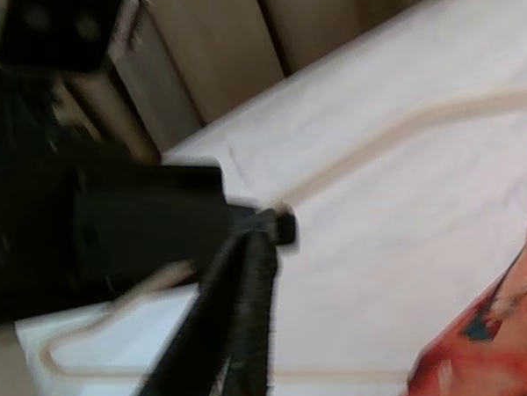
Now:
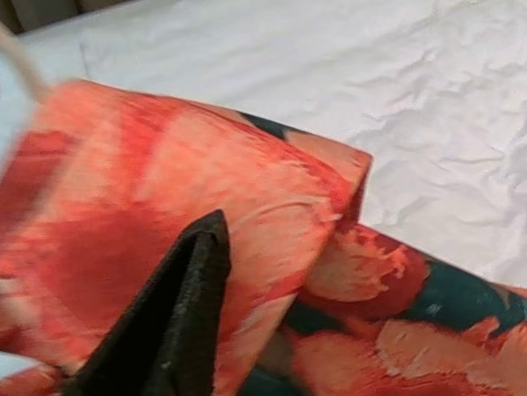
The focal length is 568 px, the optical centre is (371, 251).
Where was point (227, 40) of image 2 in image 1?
[363, 113]
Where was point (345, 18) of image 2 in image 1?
[473, 64]
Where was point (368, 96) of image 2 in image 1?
[518, 137]
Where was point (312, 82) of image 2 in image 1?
[457, 135]
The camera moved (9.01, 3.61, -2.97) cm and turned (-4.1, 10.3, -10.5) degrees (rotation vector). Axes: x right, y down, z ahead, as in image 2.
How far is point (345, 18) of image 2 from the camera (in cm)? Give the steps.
Same point in image 1: (473, 64)
Lens distortion: small
Corrected for the turn = (473, 64) rotated by (4.1, -10.3, 10.5) degrees = (408, 35)
Shift in x = 408 - 345 = 63 px
Pixels from centre = 408 - 371 = 37 px
Depth = (focal length * move right - pixels from centre * move ahead) / shift = (568 * 9.01 - 37 * (-2.97)) / 63 = (5117.68 - (-109.89)) / 63 = 5227.57 / 63 = 83.0 cm
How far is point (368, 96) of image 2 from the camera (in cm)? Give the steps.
Same point in image 1: (518, 137)
Lens distortion: small
Corrected for the turn = (518, 137) rotated by (4.1, -10.3, 10.5) degrees = (436, 118)
Shift in x = 436 - 368 = 68 px
Pixels from centre = 436 - 371 = 65 px
Depth = (focal length * move right - pixels from centre * move ahead) / shift = (568 * 9.01 - 65 * (-2.97)) / 68 = (5117.68 - (-193.05)) / 68 = 5310.73 / 68 = 78.1 cm
